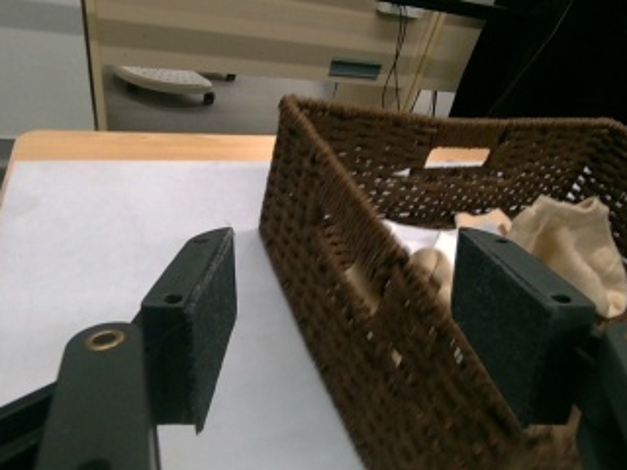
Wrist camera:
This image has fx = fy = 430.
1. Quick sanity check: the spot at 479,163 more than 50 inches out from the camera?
Nope
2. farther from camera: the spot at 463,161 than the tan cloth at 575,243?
Yep
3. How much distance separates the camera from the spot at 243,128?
73.6 inches
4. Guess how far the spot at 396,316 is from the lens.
7.9 inches
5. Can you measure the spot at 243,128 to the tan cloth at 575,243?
65.6 inches
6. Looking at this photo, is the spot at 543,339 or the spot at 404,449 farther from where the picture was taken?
The spot at 404,449
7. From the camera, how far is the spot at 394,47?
64.0 inches
